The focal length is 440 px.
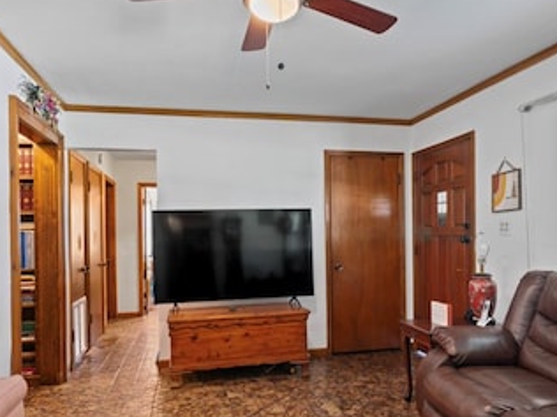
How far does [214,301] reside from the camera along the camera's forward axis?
407 centimetres

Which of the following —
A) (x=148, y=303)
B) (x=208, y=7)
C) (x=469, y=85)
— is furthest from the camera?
(x=148, y=303)

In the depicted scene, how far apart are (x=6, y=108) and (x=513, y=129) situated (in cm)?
354

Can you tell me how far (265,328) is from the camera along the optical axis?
12.3 ft

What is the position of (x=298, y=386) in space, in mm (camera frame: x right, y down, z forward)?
(174, 1487, 3516)

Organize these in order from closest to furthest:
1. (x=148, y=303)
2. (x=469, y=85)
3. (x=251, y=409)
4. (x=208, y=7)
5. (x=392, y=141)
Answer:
1. (x=208, y=7)
2. (x=251, y=409)
3. (x=469, y=85)
4. (x=392, y=141)
5. (x=148, y=303)

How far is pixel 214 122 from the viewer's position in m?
4.32

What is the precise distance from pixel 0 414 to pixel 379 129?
4.02 metres

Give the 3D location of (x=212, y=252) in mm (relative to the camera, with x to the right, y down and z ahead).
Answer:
(-595, 415, 3958)

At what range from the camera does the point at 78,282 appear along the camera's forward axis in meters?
4.32

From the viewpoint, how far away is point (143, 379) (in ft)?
12.3

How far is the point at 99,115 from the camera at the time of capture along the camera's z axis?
166 inches

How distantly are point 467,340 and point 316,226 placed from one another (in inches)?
87.1

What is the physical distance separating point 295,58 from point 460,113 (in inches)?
67.2

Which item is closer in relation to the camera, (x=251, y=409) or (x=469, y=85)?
(x=251, y=409)

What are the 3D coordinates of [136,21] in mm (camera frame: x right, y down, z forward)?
(-804, -1054, 2576)

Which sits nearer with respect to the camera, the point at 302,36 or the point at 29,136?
the point at 302,36

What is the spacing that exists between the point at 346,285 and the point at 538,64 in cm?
254

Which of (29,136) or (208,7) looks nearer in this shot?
(208,7)

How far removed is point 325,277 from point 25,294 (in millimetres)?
2761

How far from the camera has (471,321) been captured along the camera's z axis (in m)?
3.12

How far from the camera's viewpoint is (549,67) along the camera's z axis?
9.75ft

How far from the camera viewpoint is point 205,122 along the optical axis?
169 inches
